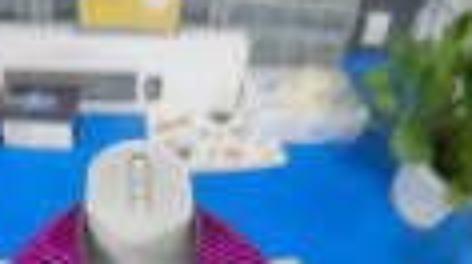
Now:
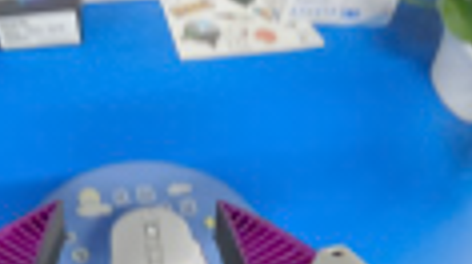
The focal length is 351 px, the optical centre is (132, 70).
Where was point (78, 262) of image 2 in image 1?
out of view
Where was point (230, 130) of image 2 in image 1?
hidden
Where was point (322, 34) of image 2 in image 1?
[287, 151]
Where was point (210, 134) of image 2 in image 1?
hidden
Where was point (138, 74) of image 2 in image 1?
hidden
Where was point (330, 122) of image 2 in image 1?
[275, 234]
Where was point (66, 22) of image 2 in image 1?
[62, 131]
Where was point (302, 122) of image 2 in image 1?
[249, 233]
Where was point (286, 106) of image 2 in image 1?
[237, 219]
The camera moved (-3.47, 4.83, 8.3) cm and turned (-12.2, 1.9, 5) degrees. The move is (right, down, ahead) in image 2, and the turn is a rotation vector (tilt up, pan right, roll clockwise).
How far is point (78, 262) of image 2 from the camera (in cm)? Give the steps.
In image 1: out of view, so can't triangulate
Estimated depth ≈ 24.1 cm
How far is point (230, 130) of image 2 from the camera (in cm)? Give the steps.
In image 1: hidden, so can't triangulate
Estimated depth ≈ 33.3 cm
